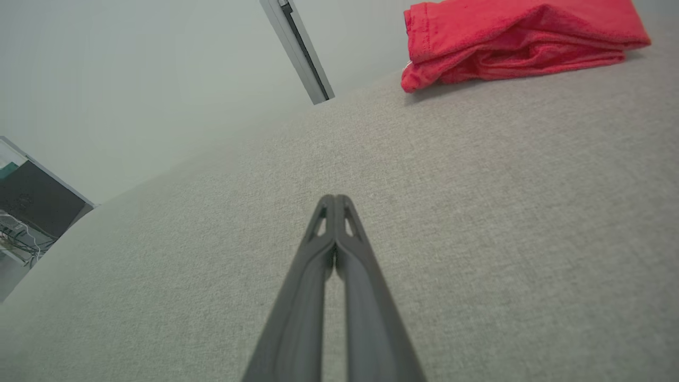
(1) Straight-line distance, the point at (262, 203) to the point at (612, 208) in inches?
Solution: I'd say 10.0 inches.
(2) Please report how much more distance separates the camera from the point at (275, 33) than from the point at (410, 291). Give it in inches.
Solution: My estimate is 18.3 inches.
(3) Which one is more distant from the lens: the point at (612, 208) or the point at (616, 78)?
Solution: That would be the point at (616, 78).
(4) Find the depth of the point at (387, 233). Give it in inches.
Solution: 7.0 inches or so.
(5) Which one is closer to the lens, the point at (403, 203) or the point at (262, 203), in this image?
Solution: That's the point at (403, 203).
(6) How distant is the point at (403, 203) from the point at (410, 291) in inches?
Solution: Estimated: 2.5 inches.
